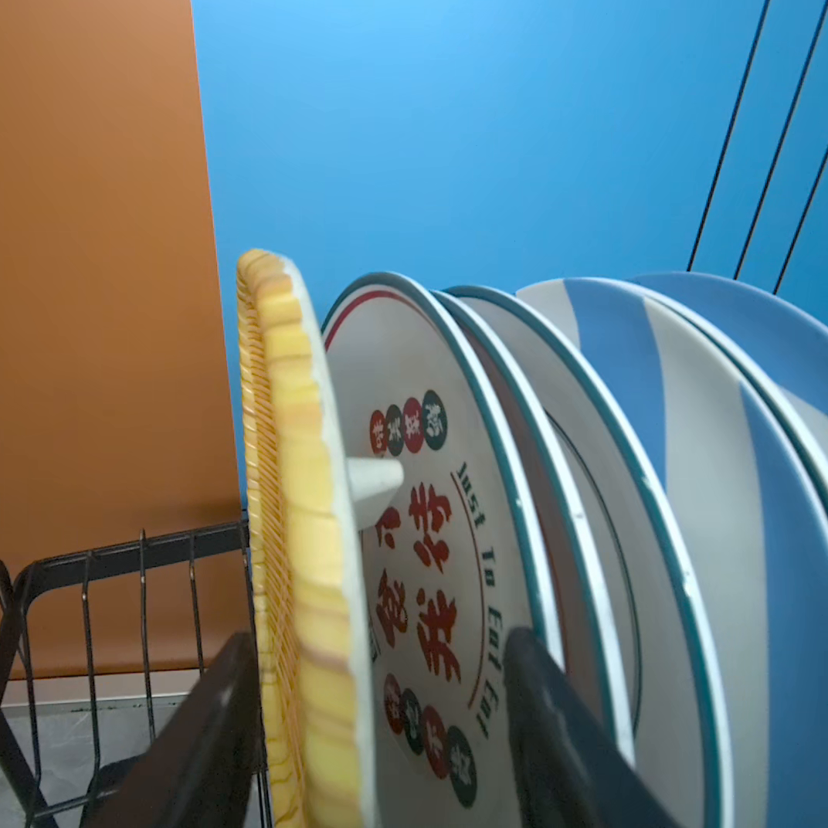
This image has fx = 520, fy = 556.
### Where does the green-rimmed white plate seen at (588, 456) sit relative to the end effector, in its frame, along all three axes?
A. right 49 millimetres, then up 15 millimetres, then forward 35 millimetres B. left 49 millimetres, then up 15 millimetres, then forward 35 millimetres
A

### pointing line of jaws within 40 millimetres of the blue-and-cream striped plates seen at (701, 471)
A. No B. Yes
A

### Would a 20 millimetres advance of the TCP along its approach vector fall short of the blue-and-cream striped plates seen at (701, 471)?
A. No B. Yes
B

